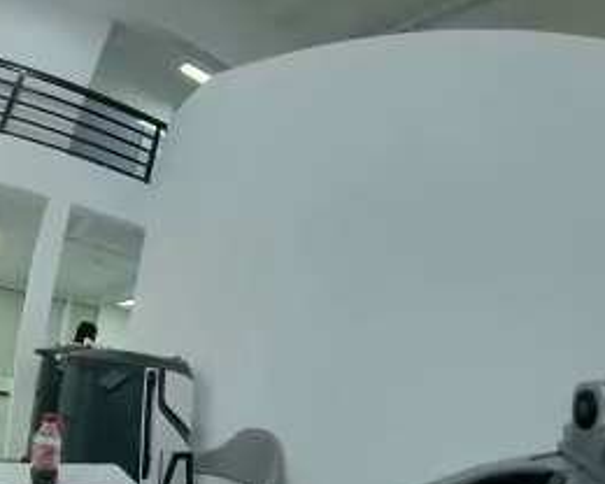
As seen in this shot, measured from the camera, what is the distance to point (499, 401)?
3.369ft

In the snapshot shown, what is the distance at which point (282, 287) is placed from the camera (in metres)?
1.785

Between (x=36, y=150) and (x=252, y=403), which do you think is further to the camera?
(x=36, y=150)

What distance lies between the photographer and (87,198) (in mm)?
2890

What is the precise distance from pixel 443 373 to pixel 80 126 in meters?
3.592

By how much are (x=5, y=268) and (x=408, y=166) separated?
5718mm

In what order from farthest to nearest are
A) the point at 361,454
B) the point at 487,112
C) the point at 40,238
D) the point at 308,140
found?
the point at 40,238, the point at 308,140, the point at 487,112, the point at 361,454

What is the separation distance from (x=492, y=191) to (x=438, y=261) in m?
0.326

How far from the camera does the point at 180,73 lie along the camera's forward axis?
5325 millimetres

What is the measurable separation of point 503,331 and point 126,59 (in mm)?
5494

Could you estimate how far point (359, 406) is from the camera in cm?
128.3

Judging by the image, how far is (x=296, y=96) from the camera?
7.739 feet

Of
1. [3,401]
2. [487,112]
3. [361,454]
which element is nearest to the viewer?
[361,454]

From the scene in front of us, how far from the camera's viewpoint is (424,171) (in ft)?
5.133

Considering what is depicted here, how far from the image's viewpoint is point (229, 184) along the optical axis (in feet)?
8.090

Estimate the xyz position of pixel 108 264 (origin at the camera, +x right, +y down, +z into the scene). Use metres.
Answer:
(-2.625, 0.175, 4.402)

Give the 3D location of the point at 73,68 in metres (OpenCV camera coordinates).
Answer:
(-2.196, -1.998, 3.259)

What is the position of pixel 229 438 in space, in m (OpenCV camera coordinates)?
(-0.344, 0.996, 1.576)

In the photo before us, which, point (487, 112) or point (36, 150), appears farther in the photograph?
point (36, 150)

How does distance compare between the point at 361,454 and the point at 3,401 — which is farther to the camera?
the point at 3,401

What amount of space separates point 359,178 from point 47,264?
8.200 ft

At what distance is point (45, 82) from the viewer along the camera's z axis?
9.775 ft

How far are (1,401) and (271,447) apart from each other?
16.638 feet
